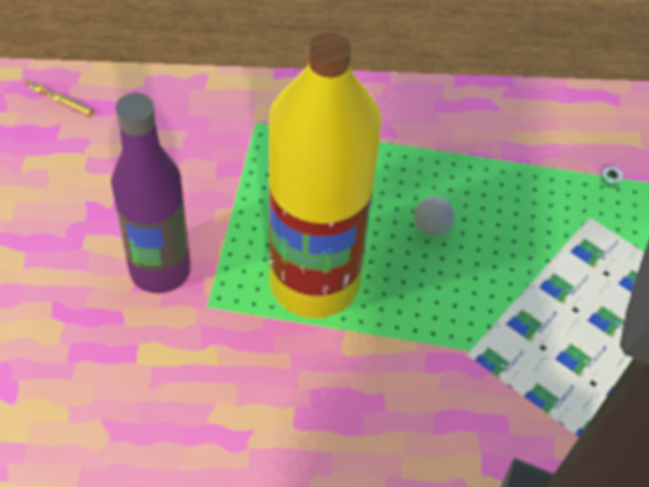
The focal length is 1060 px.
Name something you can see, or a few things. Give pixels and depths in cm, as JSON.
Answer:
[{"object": "bottle", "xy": [150, 201], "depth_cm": 88.7}, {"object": "ball", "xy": [434, 216], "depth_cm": 102.3}]

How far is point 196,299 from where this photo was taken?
100.2cm

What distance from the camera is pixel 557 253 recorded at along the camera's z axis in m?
1.049

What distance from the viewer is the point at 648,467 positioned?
0.406 m

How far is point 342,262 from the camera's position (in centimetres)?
92.6

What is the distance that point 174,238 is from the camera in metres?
0.943
